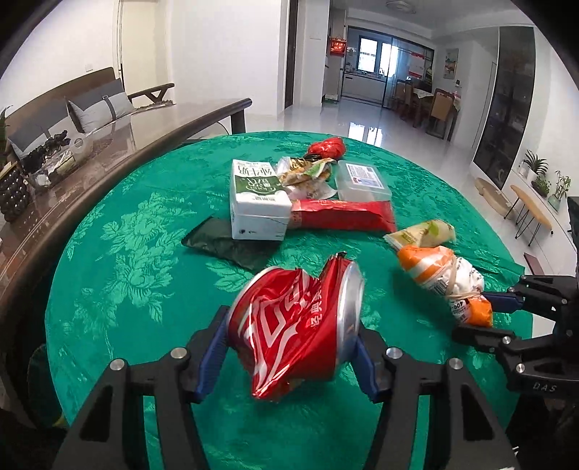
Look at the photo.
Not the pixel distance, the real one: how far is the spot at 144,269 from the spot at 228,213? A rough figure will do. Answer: around 0.11 meters
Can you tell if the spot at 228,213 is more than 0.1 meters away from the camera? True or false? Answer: true
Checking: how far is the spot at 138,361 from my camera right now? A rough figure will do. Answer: around 0.13 meters
